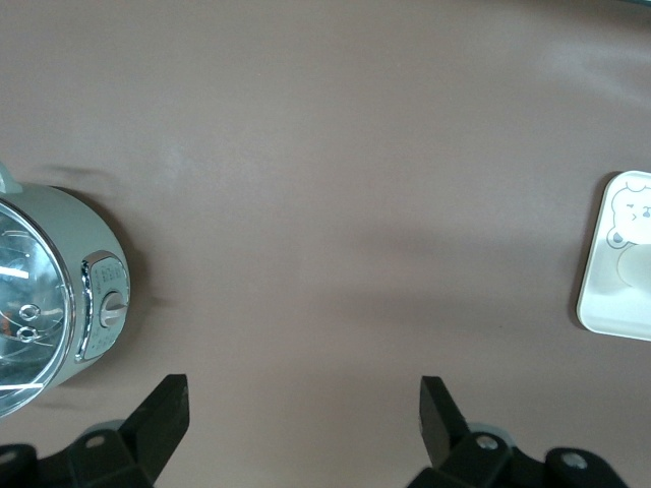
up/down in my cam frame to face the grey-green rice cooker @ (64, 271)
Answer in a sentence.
Shift up, then it points at the grey-green rice cooker @ (64, 271).
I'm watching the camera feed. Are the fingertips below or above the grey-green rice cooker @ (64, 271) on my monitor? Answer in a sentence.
In the picture, the fingertips are below the grey-green rice cooker @ (64, 271).
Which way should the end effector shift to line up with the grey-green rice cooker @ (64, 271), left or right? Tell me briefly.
left
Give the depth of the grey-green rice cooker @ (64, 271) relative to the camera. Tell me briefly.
Close to 15.0 inches.
